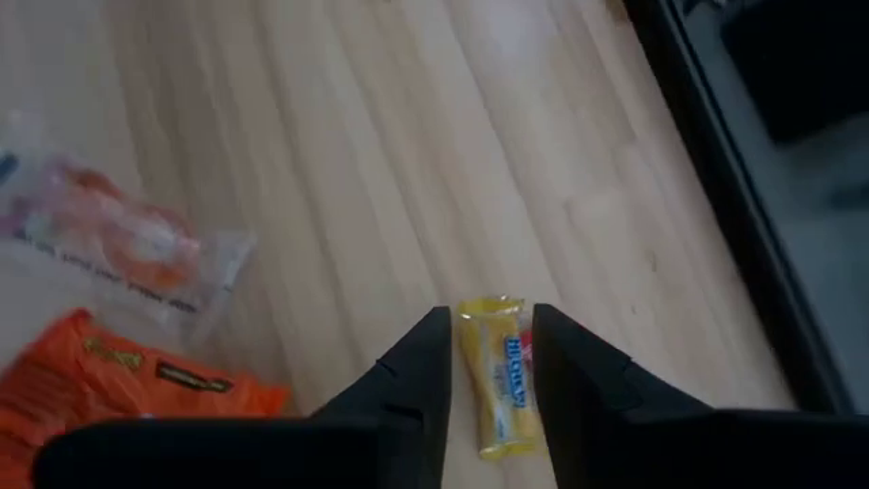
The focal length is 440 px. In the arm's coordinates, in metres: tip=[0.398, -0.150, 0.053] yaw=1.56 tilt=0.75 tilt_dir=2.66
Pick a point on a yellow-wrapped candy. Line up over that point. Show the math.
Yellow-wrapped candy: pixel (490, 338)
Going straight down, the gripper lands at: (400, 341)
Gap right in the image ≈ 0.038 m
Gap up in the image ≈ 0.002 m
Image right, in the arm's axes = (cos(yaw), sin(yaw)) = (cos(1.56), sin(1.56)) = (0.011, 1.000)
Image up, in the arm's axes = (-sin(yaw), cos(yaw)) = (-1.000, 0.011)
Move = gap right × image right + gap up × image up = 0.038 × (0.011, 1.000) + 0.002 × (-1.000, 0.011) = (-0.002, 0.038) m
New position = tip + move = (0.398, -0.150) + (-0.002, 0.038) = (0.396, -0.112) m
Distance to move = √((-0.002)² + 0.038²) = 0.038 m
Lined up to begin with (within 0.02 m)? 0.038 ≥ 0.02, so no
